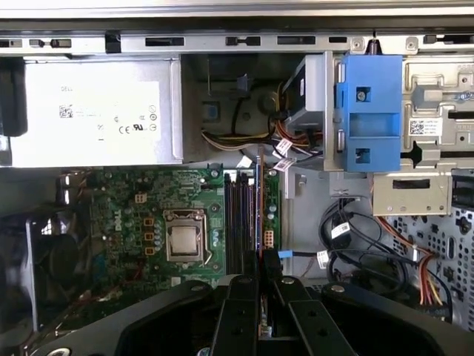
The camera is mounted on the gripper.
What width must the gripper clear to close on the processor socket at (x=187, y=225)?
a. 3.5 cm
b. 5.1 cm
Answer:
b. 5.1 cm
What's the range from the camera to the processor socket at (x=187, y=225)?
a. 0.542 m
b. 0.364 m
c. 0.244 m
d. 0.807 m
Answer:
b. 0.364 m
